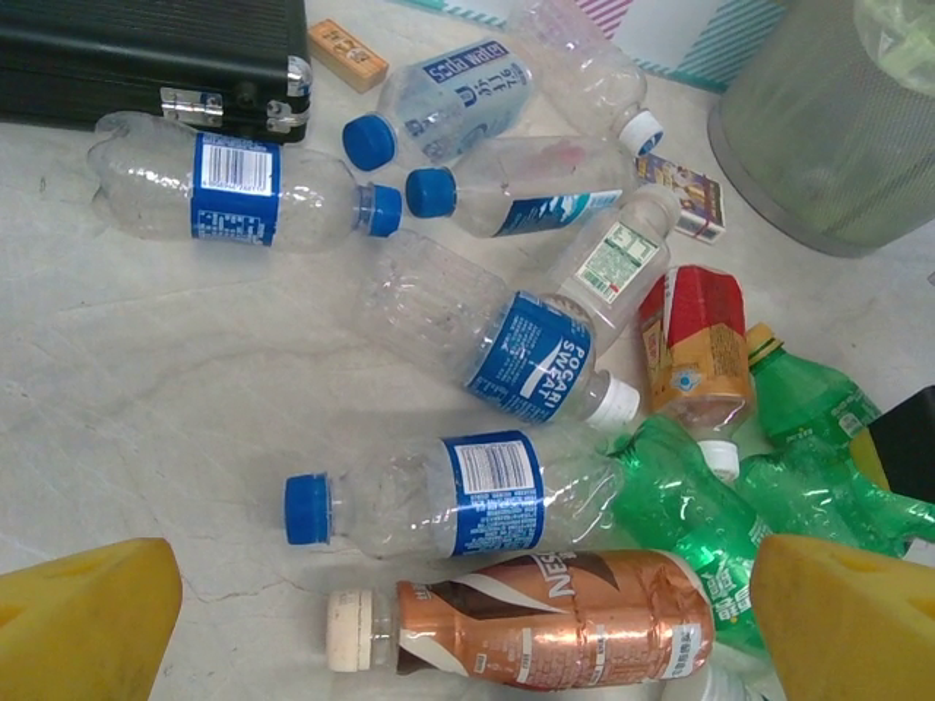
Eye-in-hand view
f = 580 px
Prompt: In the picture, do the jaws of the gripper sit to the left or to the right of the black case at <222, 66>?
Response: right

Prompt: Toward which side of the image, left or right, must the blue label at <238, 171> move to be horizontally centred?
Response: right

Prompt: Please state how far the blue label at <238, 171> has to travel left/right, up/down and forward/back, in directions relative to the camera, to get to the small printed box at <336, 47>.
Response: right by 0.021 metres, up by 0.134 metres, forward by 0.133 metres

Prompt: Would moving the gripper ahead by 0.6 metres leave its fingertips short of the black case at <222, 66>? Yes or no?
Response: no

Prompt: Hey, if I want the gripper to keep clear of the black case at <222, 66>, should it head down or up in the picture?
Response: down

